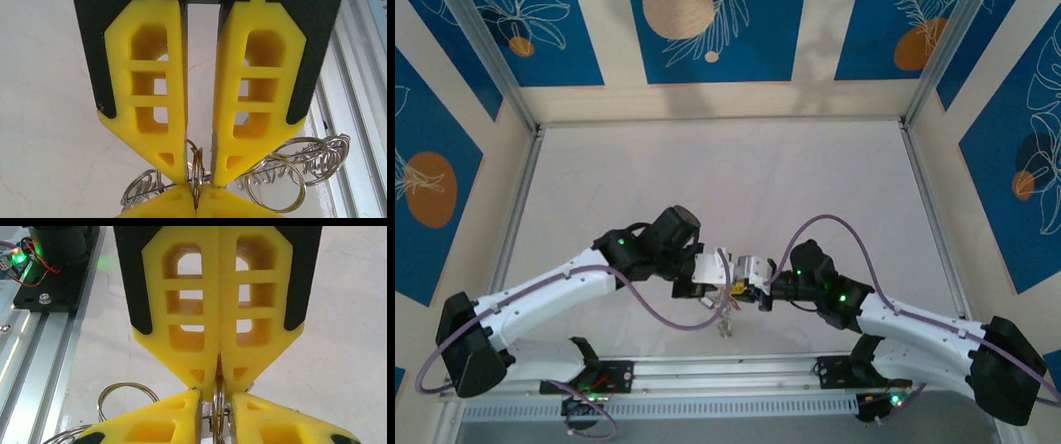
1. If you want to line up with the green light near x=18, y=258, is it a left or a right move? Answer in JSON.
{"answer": "left"}
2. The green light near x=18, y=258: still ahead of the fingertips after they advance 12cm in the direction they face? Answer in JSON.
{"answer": true}
